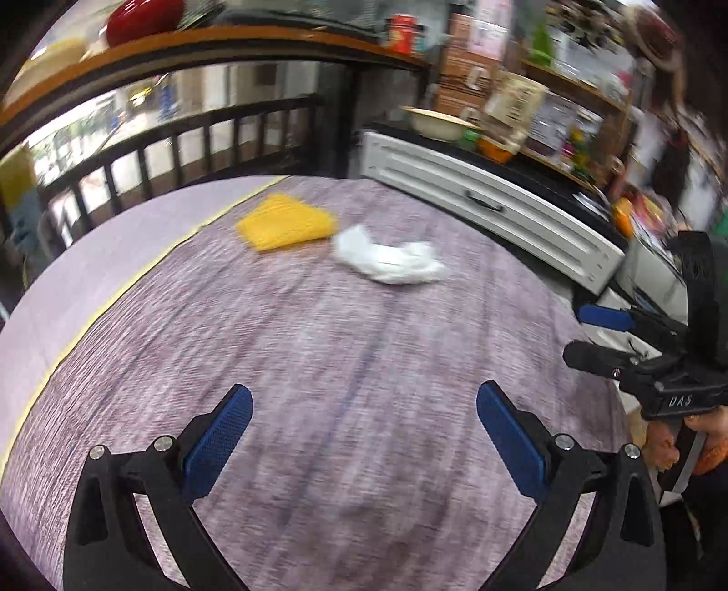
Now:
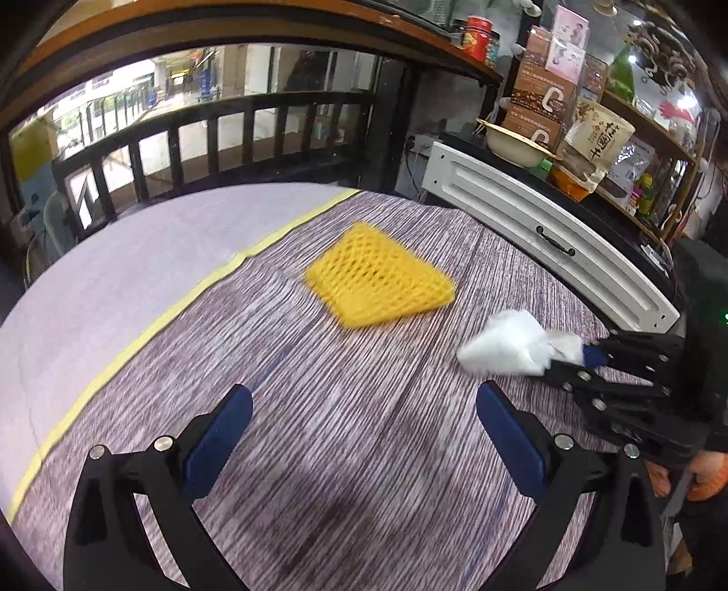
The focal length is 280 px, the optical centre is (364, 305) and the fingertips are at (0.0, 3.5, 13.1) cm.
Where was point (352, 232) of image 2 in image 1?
[270, 200]
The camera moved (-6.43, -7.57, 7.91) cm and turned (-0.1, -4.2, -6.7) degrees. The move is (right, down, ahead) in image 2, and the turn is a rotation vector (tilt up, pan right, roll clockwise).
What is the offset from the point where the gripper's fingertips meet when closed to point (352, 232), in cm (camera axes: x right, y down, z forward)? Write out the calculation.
Match in image 1: (270, 200)
Lens distortion: too large to triangulate
Depth ≈ 22.4 cm
Right of the camera ≈ -1.0 cm
Down from the camera ≈ -6.0 cm
Offset = (right, down, depth) − fingertips = (-1.0, -6.0, 22.4) − (0.0, 3.5, 13.1) = (-1.0, -9.5, 9.3) cm
Would the fingertips close on that exact spot? no
